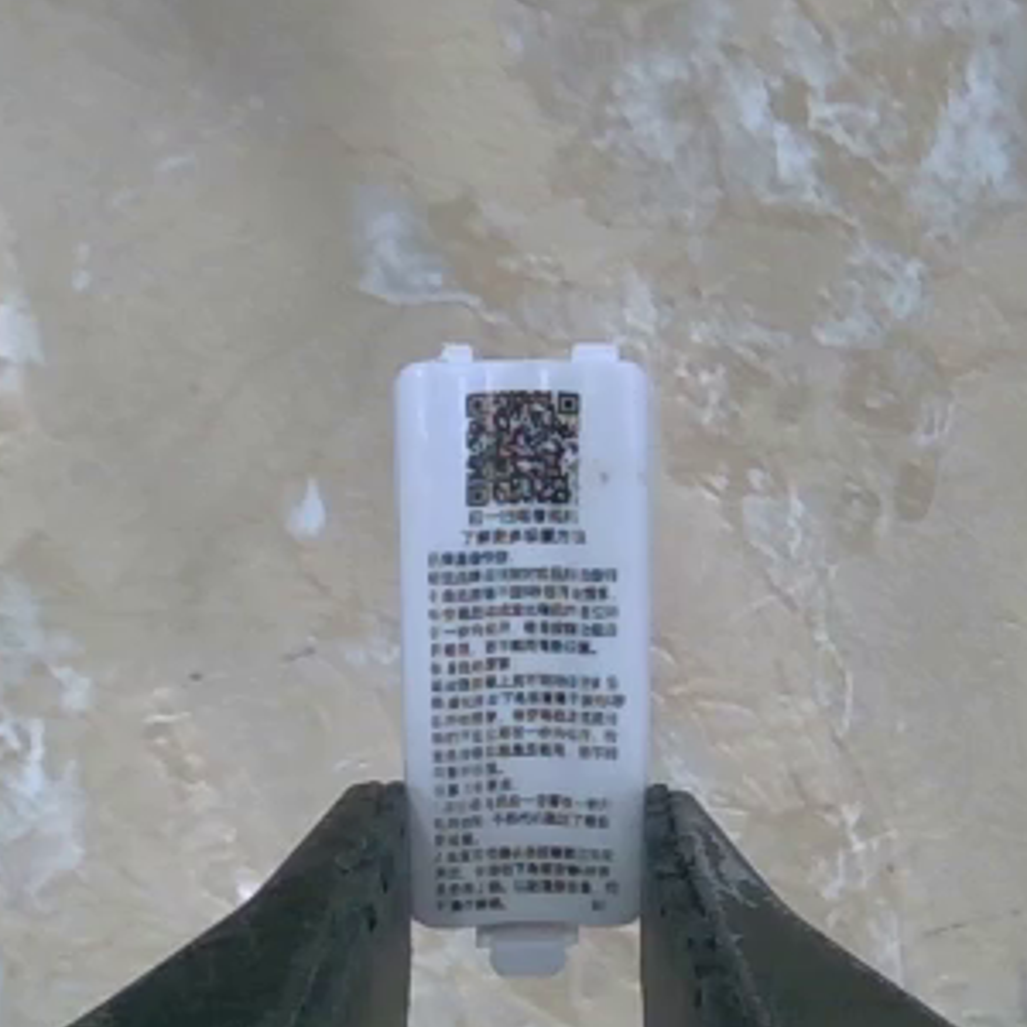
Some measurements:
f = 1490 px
> Tell me how far into the scene the small white cover plate near (525, 624) sits, measured from the camera. No need to be exact. Answer in a sentence.
I'd say 6 in.
> Quick one: is the small white cover plate near (525, 624) under 0.4 in wide?
No
